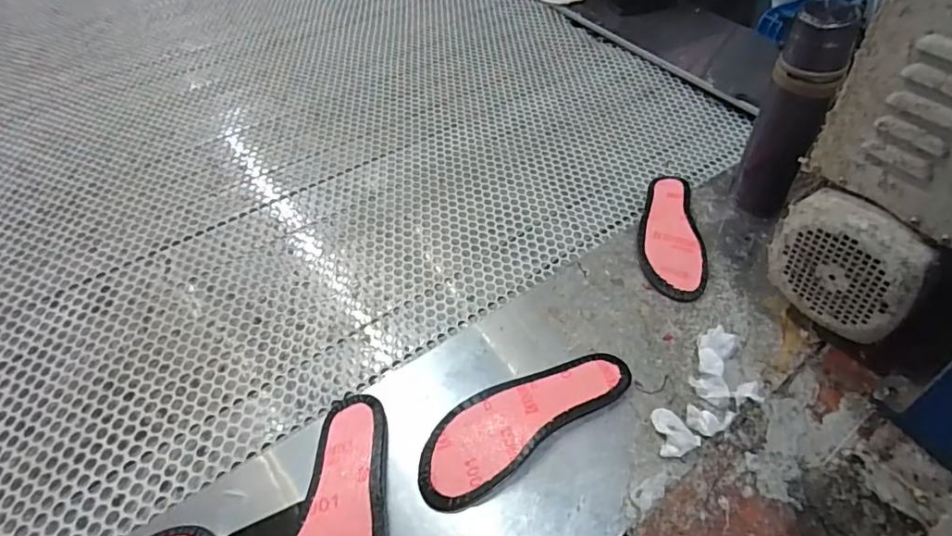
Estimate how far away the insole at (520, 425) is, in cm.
50.4
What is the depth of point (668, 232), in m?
0.67
